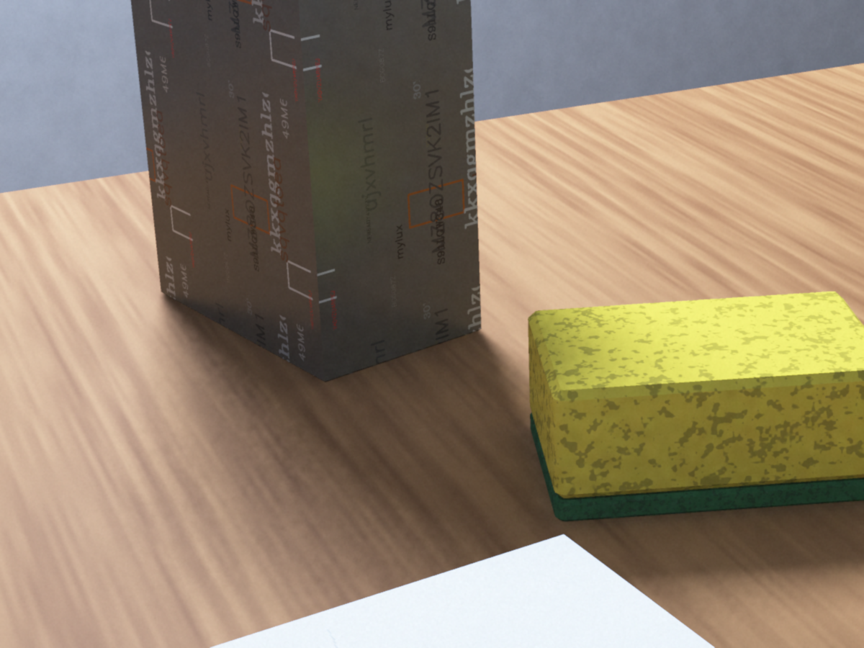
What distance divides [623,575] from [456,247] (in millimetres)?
153

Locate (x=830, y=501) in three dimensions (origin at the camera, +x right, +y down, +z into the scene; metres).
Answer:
(0.099, 0.044, 0.460)

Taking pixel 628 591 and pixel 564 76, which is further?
pixel 564 76

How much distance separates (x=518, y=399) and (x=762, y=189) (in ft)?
0.669

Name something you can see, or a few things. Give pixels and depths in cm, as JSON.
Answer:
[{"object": "sponge", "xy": [698, 405], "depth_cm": 44.7}]

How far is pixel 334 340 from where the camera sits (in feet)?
1.765

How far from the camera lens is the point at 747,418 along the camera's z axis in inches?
17.68

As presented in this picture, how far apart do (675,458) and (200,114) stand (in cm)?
19.3

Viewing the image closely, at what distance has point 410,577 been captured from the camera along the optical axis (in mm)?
436

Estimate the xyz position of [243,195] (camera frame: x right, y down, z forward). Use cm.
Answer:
(-5.6, -3.8, 55.0)

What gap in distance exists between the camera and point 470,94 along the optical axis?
21.36 inches

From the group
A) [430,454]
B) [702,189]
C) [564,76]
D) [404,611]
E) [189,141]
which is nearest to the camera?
[404,611]

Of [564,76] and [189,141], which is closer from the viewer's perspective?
[189,141]

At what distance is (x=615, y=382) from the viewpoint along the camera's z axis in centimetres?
44.8

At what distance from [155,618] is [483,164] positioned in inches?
13.54

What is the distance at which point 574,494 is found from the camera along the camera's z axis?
454mm

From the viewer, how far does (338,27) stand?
0.507 metres

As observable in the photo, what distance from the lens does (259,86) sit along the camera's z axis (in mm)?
525
